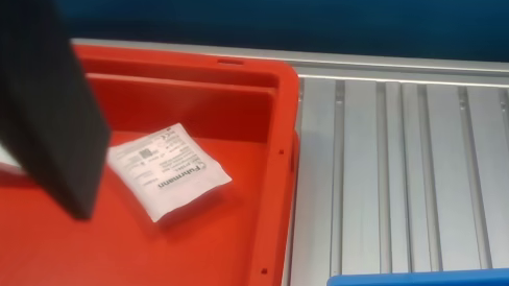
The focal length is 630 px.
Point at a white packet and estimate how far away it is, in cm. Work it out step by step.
Pixel: (163, 166)
Edges: (128, 186), (201, 147)
Size in the image = sqrt((201 - 128)^2 + (186 - 147)^2) = 83 px
Real size ≈ 6.6 cm
Depth = focal length * real size / size in the image = 630 * 6.6 / 83 = 50.1 cm
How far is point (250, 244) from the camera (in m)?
0.51
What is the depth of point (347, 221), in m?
0.53
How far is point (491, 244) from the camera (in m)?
0.52
